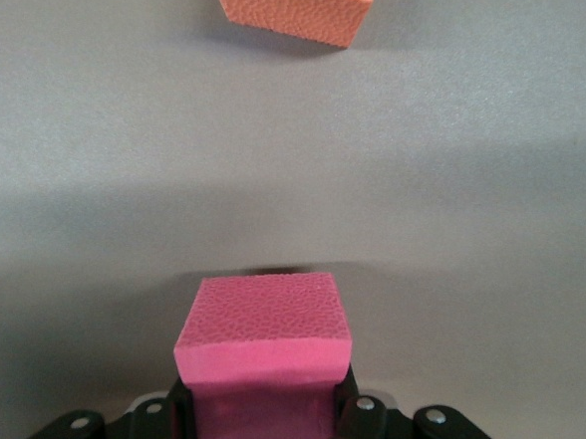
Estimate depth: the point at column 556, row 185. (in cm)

It's about 20.2 centimetres away.

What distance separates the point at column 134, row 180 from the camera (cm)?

20.3 centimetres from the camera.

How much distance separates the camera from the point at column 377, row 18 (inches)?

Around 7.5 inches.

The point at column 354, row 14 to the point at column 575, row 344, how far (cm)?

Around 21.5 centimetres, point to point.

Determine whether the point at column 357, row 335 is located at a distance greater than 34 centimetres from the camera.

No.

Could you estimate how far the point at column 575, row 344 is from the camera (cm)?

21.6 centimetres or so.

